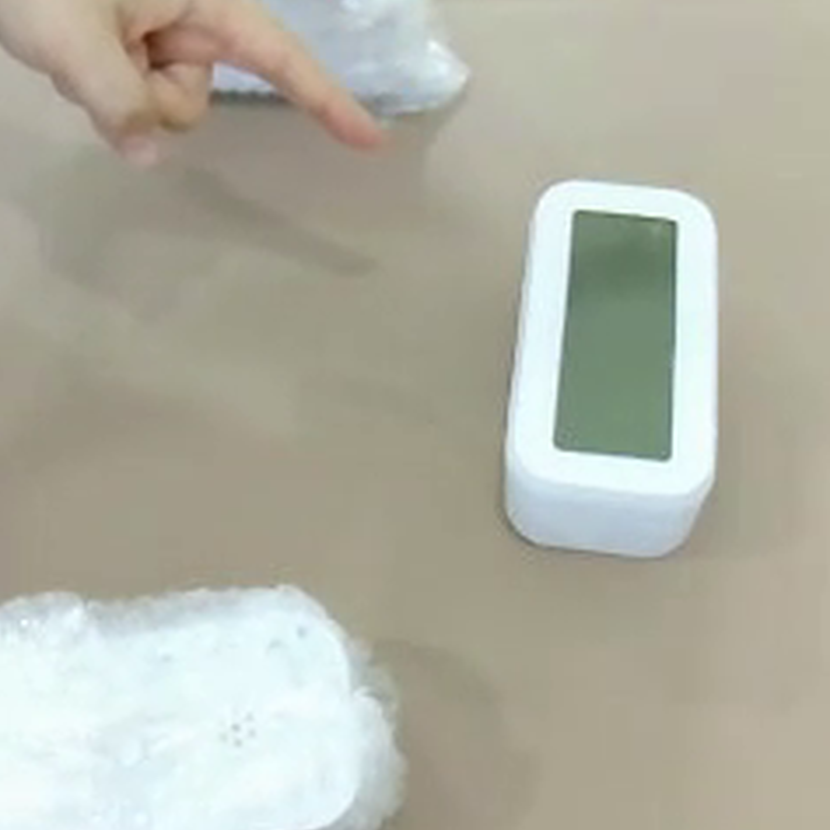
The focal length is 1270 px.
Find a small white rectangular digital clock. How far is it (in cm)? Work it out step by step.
Location: (614, 415)
Edges: (516, 361), (715, 377)
Apparent size = √((715 − 516)² + (377 − 361)²) = 200 px
Real size ≈ 7.0 cm
Distance = focal length × real size ÷ apparent size = 1270 × 7.0 ÷ 200 = 44.5 cm
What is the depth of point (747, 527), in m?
0.445
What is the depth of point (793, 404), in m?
0.465
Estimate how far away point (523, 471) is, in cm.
41.7
